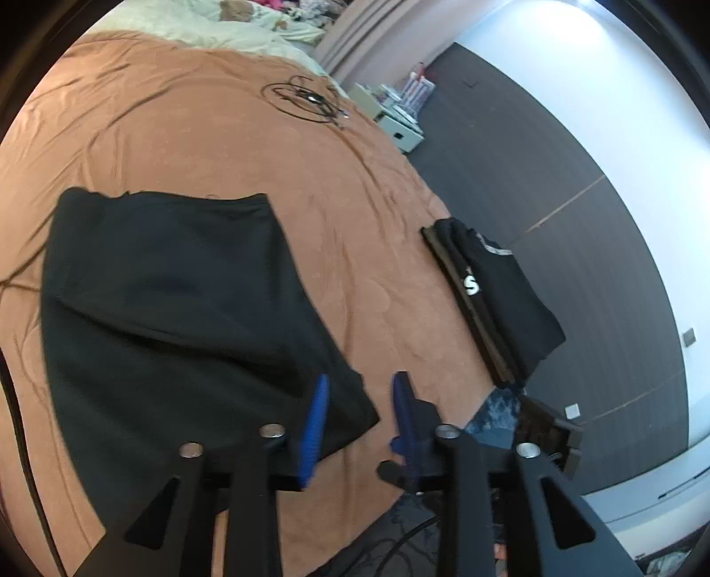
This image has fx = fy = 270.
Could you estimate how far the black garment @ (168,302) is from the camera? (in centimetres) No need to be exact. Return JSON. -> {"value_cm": 18}
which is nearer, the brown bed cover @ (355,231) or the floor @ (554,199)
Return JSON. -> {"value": "brown bed cover"}
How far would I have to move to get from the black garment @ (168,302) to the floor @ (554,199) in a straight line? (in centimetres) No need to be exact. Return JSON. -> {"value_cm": 158}
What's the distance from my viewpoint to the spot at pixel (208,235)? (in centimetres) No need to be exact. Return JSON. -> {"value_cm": 23}
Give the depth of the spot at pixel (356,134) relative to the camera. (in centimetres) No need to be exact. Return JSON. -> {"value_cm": 63}
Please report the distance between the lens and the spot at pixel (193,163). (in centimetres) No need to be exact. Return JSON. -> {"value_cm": 28}
